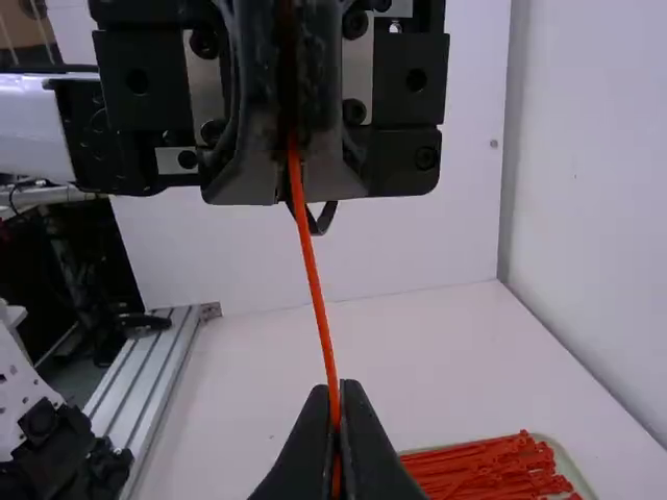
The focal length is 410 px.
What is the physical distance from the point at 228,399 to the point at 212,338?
0.190 m

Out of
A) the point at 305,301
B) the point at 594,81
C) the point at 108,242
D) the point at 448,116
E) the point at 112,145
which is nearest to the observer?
the point at 112,145

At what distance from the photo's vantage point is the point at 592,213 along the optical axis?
0.622 metres

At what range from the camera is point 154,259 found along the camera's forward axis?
831 millimetres

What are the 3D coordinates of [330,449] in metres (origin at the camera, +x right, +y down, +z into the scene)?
(-0.001, 0.032, 0.068)

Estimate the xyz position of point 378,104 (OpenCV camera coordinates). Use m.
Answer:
(0.013, -0.046, 0.125)

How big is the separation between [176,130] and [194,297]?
31.11 inches

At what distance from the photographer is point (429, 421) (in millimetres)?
580

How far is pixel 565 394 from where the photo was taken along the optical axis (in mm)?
603

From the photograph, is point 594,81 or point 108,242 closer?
point 594,81

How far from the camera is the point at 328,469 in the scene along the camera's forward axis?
0.203ft

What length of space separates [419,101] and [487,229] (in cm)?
81.2

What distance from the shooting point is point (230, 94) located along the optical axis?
0.108 meters

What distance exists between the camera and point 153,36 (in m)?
0.113

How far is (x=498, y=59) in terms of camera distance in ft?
2.440

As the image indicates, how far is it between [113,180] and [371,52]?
0.506ft

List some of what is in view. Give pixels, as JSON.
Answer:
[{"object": "strap", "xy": [316, 292]}]
